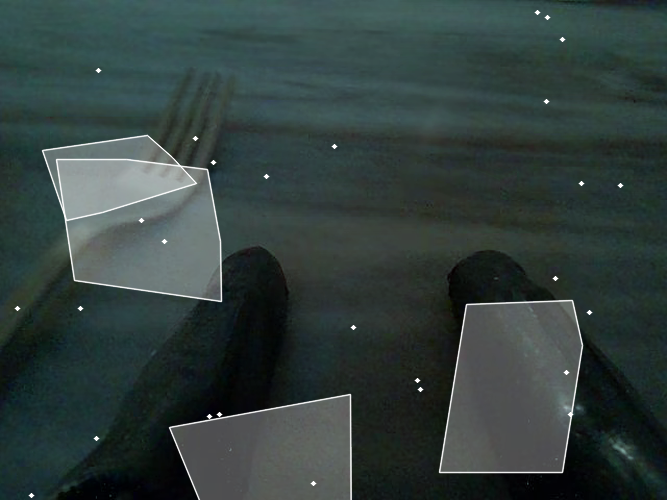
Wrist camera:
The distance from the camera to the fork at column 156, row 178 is 13 centimeters.
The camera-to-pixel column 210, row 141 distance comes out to 14 centimeters.
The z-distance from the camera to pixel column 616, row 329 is 10 centimeters.
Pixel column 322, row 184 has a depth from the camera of 13 centimeters.
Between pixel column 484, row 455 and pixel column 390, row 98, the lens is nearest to pixel column 484, row 455.
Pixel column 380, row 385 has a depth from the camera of 9 centimeters.
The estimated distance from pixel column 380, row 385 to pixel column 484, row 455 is 2 centimeters.
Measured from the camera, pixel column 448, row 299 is 10 centimeters away.
